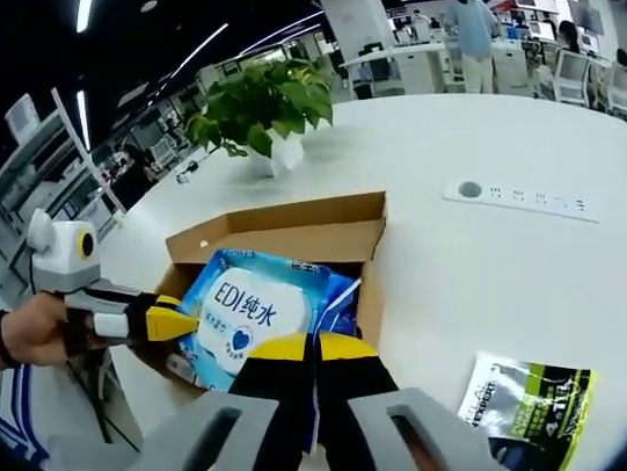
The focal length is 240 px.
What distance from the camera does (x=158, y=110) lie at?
4545 mm

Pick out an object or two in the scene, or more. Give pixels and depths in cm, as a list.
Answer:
- white socket strip [519, 197]: 27.8 cm
- potted green plant [263, 102]: 45.7 cm
- open brown cardboard shoe box [289, 219]: 40.4 cm

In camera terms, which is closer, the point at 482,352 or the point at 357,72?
the point at 482,352

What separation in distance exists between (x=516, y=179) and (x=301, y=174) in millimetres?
468

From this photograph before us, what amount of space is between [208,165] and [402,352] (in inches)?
43.64

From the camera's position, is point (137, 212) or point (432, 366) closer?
point (432, 366)

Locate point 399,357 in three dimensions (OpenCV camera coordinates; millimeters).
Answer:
(86, 124, 214)

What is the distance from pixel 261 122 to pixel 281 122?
4.4 centimetres

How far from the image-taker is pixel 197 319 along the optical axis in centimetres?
18.3

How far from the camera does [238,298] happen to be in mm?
166

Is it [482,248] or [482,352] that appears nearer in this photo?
[482,352]

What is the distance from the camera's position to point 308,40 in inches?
167.12

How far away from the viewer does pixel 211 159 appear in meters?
1.11

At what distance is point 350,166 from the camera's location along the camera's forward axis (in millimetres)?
523

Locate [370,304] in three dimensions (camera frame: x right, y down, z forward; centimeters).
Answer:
(4.9, 6.0, 20.3)

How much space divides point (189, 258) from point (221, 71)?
6343 millimetres

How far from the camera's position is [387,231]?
345 millimetres

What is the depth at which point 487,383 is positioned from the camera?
15.3cm
